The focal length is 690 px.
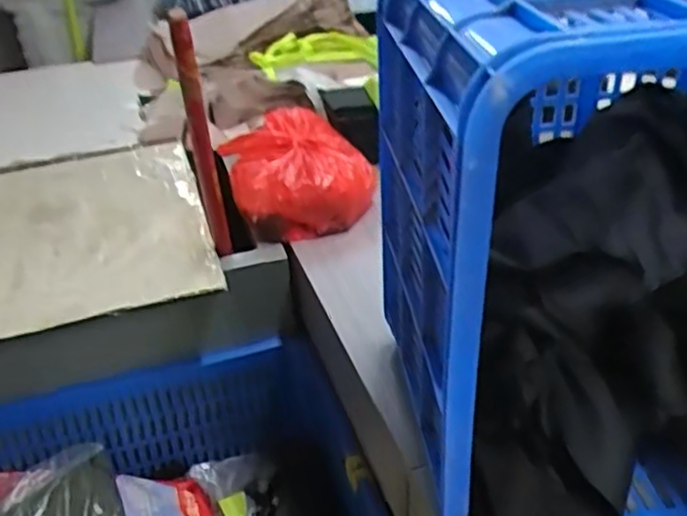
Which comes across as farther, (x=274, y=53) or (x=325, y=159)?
(x=274, y=53)

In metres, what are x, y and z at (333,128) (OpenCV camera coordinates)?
(-0.015, -0.193, 1.031)

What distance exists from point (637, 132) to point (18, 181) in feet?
3.10

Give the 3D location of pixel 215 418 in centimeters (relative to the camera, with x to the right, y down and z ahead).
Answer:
(-18.2, 22.7, 97.6)

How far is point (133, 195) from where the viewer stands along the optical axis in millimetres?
1032

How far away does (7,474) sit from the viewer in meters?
0.91

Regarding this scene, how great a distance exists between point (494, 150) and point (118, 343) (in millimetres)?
650

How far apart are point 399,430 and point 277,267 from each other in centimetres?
31.1

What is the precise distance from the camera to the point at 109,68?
4.847 feet

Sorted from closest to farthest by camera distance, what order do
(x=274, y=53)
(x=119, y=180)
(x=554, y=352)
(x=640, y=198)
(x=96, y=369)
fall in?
(x=554, y=352) < (x=640, y=198) < (x=96, y=369) < (x=119, y=180) < (x=274, y=53)

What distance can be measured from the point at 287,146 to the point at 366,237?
17.4 centimetres

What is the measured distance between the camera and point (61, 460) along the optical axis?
885mm

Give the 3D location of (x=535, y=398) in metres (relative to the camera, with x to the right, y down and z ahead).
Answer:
(0.133, 0.097, 0.476)

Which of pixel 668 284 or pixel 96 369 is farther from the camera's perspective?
pixel 96 369

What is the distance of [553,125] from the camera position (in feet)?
2.18

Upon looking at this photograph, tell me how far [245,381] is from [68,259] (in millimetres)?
292

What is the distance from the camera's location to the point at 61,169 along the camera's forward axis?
3.671ft

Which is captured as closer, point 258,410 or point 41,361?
point 41,361

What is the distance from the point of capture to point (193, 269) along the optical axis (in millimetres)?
879

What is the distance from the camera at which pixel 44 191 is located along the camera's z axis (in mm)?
1081

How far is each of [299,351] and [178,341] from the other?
0.555ft

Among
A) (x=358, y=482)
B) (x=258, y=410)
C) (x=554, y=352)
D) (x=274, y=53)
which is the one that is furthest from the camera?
(x=274, y=53)

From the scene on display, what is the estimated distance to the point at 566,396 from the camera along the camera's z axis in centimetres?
49.4
